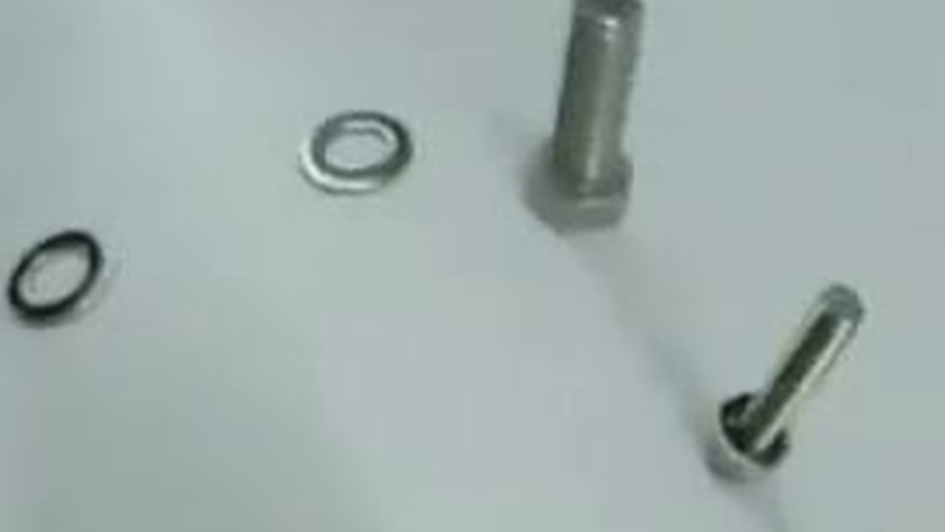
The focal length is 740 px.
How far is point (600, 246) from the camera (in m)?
0.20
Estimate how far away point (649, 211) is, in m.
0.21
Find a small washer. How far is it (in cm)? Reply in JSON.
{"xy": [330, 166], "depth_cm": 22.8}
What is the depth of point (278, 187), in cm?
22.6
